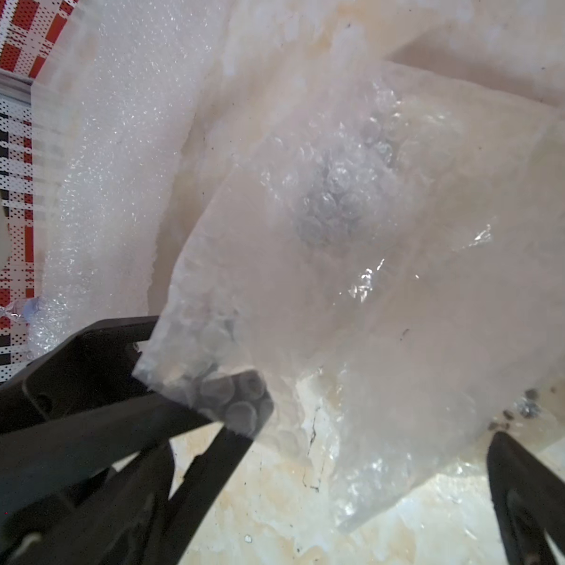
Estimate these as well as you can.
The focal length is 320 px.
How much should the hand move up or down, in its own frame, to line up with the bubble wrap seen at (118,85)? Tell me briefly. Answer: It's 4.4 inches up.
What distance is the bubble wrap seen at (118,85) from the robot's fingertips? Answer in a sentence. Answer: From the fingertips, the distance to the bubble wrap seen at (118,85) comes to 17.6 inches.
